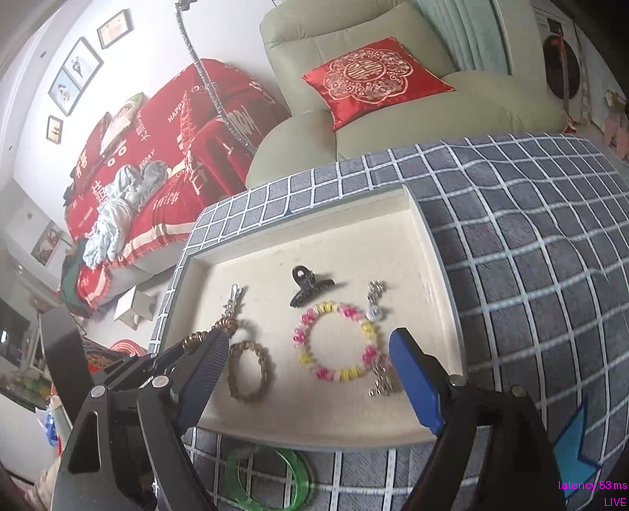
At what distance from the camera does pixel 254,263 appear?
roughly 286 mm
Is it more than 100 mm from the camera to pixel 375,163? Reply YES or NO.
YES
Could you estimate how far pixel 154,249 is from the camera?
roughly 1053 mm
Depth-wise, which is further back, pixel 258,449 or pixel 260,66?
pixel 260,66
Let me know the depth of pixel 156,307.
roughly 1394 mm
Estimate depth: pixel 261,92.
roughly 1076 mm
